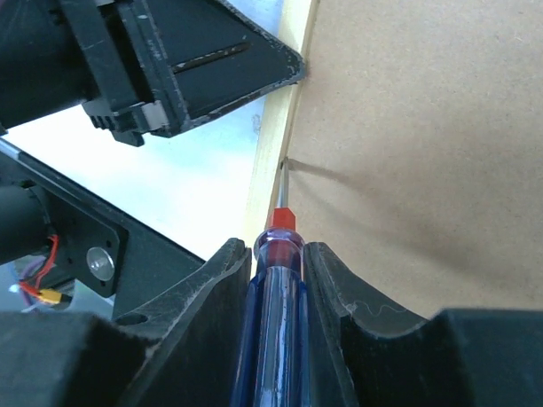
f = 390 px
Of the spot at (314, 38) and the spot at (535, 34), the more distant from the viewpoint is the spot at (314, 38).
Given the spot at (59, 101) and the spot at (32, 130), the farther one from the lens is the spot at (32, 130).
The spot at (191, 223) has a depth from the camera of 27.8 cm.
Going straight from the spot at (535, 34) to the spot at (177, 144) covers 20.9 cm.
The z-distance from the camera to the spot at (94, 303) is 35.2 cm.
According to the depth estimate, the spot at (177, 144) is 26.6 cm from the camera.
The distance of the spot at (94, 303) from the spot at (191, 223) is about 14.7 cm.
